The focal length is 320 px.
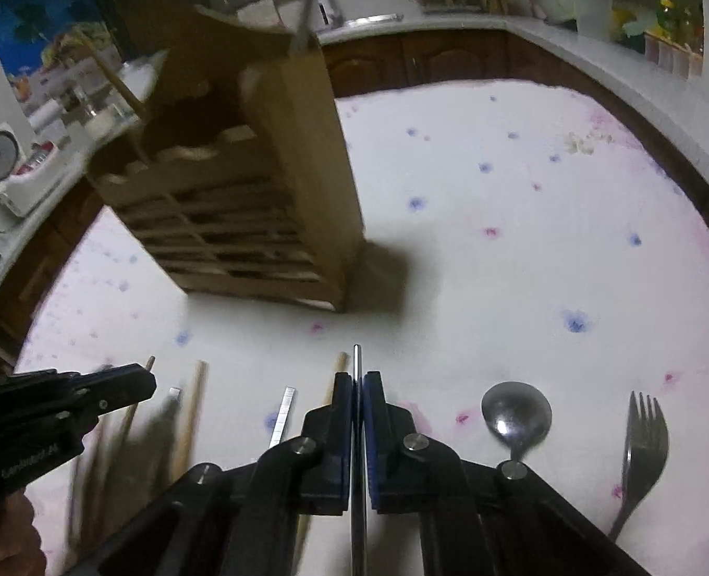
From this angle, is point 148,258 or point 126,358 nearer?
point 126,358

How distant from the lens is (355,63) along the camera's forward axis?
3.004 feet

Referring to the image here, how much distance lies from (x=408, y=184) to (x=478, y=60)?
96.6 centimetres

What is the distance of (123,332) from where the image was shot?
0.225m

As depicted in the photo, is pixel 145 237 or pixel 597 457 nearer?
pixel 597 457

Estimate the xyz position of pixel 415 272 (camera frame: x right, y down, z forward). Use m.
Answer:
(0.037, -0.009, 0.194)

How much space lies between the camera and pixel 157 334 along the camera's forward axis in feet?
0.700

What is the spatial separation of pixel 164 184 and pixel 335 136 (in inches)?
3.62

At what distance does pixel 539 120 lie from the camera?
278 mm

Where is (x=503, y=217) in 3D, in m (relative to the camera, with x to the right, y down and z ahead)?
(0.105, -0.051, 0.206)

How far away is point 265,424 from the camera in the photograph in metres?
0.155

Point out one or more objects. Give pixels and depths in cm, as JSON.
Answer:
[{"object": "thin metal chopstick", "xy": [356, 358], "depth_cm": 15.6}]

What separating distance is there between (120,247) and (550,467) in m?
0.457

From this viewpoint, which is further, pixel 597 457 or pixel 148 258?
pixel 148 258

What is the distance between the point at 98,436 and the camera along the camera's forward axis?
16.6 cm

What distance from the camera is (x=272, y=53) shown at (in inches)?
5.00

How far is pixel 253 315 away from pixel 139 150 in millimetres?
125

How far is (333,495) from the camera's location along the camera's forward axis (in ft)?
0.210
